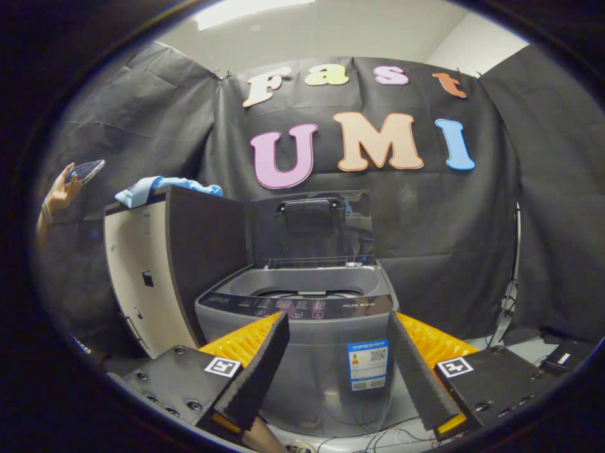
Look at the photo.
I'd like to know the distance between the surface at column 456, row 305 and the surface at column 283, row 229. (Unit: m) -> 0.787
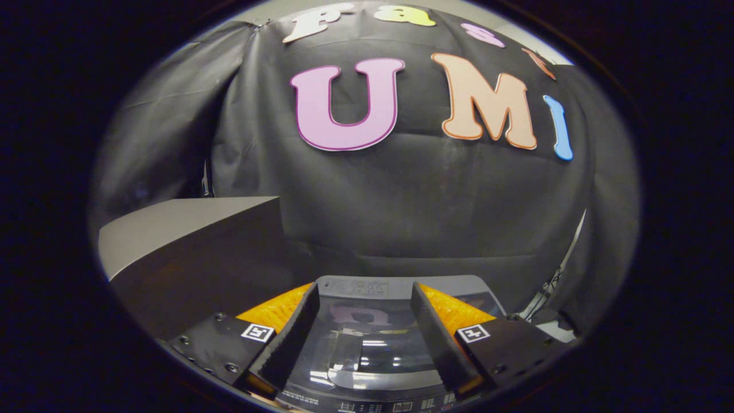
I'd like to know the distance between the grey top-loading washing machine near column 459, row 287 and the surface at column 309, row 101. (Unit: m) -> 0.607
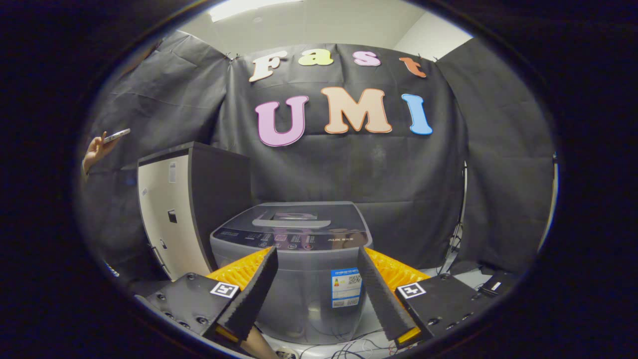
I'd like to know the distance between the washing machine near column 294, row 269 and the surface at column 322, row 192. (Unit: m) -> 0.504
